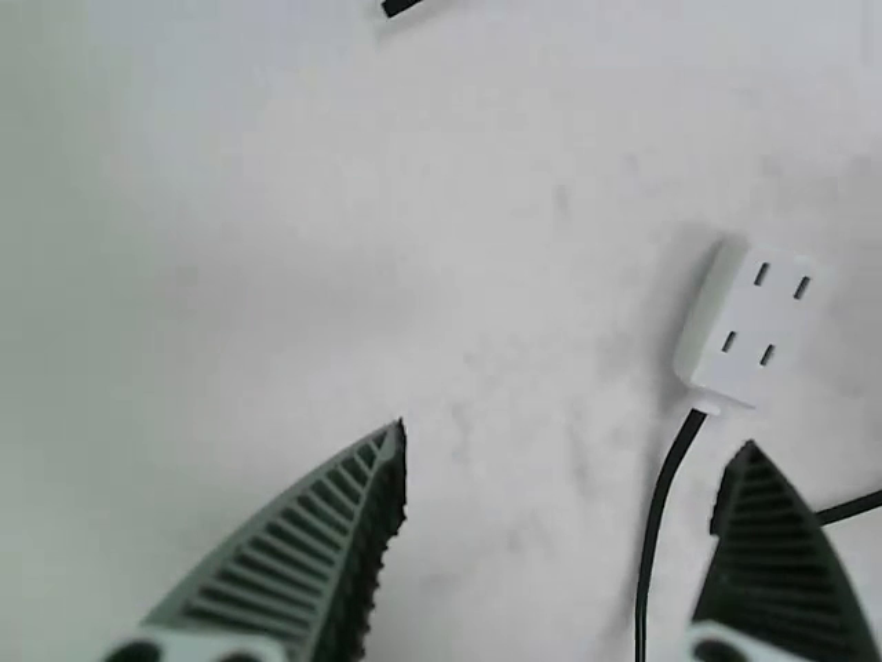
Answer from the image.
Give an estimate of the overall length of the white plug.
45 mm
